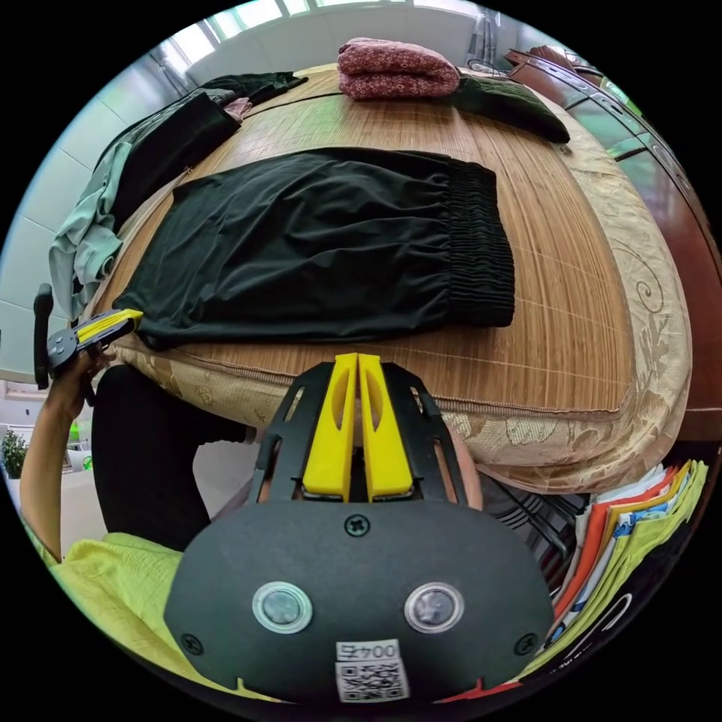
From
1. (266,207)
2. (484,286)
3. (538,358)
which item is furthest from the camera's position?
(266,207)

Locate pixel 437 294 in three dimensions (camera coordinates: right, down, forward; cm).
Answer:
(6.3, -6.0, 16.4)

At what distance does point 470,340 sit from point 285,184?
0.313 meters

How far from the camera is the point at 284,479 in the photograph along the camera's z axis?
2.37 inches

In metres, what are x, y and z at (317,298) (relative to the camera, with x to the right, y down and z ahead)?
(-0.045, -0.065, 0.195)

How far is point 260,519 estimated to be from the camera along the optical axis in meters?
0.044

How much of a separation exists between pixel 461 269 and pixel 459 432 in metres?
0.149

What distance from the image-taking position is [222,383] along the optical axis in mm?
218

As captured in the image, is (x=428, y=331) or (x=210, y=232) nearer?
(x=428, y=331)

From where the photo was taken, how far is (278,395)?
8.18 inches

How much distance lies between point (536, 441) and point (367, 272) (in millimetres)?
248

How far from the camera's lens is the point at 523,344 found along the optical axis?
18.1 cm

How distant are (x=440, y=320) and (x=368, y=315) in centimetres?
6.5

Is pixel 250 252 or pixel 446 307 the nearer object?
pixel 446 307

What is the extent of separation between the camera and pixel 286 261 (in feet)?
0.689

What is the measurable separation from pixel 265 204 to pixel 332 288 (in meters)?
0.173

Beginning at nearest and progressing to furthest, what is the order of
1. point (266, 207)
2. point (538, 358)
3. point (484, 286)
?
point (484, 286), point (538, 358), point (266, 207)

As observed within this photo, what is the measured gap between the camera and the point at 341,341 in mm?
195

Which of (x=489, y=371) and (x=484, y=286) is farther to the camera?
(x=489, y=371)

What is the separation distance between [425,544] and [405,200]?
0.869ft

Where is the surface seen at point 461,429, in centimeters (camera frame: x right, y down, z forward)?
(9.5, 6.1, 18.3)

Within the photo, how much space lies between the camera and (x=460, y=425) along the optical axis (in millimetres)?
183

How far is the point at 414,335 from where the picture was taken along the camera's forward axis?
0.196 m
